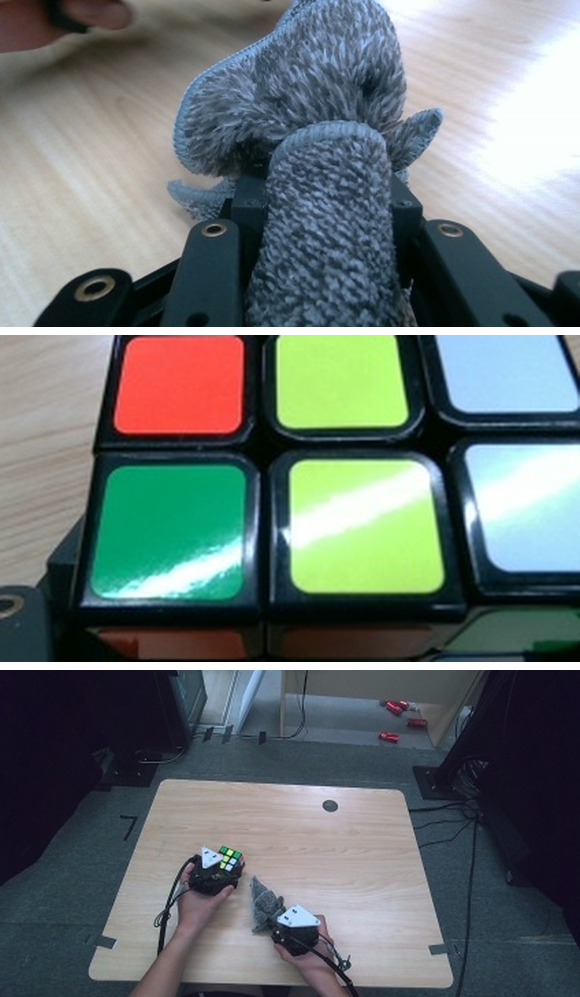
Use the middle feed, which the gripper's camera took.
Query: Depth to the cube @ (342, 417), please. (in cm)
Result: Approx. 7.0 centimeters.
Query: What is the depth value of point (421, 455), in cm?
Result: Approx. 6.7 centimeters.
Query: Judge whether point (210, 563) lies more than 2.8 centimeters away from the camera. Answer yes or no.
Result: Yes.
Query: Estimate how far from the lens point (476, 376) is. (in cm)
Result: Approx. 7.3 centimeters.
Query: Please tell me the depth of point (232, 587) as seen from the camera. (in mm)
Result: Approx. 58 millimeters.
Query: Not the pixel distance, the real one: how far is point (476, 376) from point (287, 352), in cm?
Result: Approx. 2.7 centimeters.
